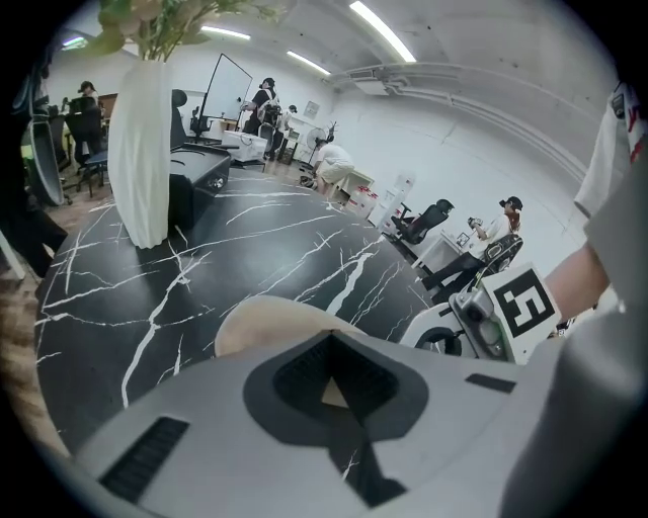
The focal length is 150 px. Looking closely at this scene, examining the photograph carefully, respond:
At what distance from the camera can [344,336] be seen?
101 millimetres

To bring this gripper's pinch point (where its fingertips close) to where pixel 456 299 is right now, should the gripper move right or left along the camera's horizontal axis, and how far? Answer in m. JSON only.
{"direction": "right", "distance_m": 0.137}

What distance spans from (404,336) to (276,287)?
166 mm

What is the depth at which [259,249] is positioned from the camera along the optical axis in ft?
0.755

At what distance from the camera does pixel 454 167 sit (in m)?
1.984

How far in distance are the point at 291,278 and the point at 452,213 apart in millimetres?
3041

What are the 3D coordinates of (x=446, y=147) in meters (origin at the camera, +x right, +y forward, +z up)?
(2.193, 2.001, 2.035)

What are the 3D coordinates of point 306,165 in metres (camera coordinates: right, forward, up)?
(-0.692, 4.727, 3.158)

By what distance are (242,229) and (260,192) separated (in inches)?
7.43

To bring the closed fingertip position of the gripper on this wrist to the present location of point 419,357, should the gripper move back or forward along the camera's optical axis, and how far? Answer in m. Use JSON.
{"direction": "back", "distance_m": 0.053}

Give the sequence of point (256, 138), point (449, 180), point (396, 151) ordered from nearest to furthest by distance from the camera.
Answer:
1. point (256, 138)
2. point (449, 180)
3. point (396, 151)

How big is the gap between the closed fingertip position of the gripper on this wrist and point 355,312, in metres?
0.120

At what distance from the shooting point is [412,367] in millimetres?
50

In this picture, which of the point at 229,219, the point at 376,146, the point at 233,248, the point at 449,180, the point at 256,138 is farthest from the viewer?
the point at 376,146

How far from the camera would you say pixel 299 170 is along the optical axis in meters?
4.235

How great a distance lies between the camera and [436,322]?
5.61 inches

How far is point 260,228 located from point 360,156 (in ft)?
13.731

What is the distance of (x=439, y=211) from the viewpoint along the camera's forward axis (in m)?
1.898

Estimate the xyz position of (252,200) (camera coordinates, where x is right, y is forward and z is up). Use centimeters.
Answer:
(-17.6, 33.1, 13.6)

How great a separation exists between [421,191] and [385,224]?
0.965 meters

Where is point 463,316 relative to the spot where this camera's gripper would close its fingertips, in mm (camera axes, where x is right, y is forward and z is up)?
(142, 18, -11)

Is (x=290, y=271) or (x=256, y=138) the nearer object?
(x=290, y=271)

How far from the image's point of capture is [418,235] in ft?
7.256

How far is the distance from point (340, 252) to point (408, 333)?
0.698 feet

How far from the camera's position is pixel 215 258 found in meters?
0.180

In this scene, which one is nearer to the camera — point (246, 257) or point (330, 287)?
point (246, 257)

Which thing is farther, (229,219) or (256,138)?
(256,138)
